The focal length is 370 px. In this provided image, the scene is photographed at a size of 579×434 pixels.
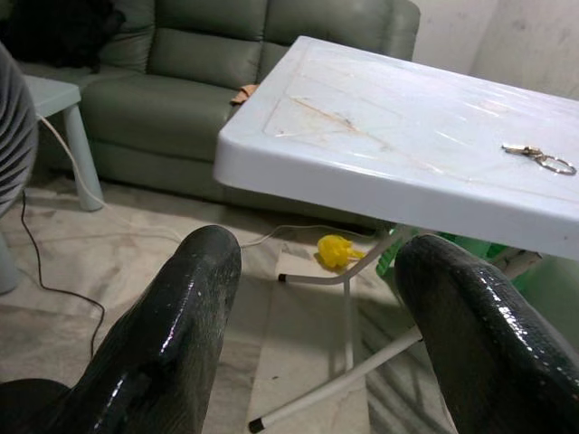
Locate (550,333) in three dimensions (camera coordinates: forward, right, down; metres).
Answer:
(0.061, 0.042, 0.019)

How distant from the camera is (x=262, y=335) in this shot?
3.391 feet

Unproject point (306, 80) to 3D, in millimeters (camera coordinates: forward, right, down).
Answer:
(569, 17, -207)

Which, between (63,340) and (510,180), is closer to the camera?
(510,180)

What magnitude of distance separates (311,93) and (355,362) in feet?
2.56

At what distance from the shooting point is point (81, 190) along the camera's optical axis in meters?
1.31

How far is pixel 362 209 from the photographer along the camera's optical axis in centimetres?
32.3

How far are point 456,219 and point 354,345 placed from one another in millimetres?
825

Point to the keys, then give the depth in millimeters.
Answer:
(541, 157), 441 millimeters

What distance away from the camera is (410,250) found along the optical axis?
98 mm

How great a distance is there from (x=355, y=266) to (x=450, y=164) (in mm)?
729

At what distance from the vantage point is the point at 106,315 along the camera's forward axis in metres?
1.00

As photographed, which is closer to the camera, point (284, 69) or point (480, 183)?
point (480, 183)

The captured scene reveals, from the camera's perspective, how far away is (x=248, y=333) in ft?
3.39

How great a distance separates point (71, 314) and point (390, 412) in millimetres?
867

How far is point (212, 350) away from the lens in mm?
76

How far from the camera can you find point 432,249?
89 mm
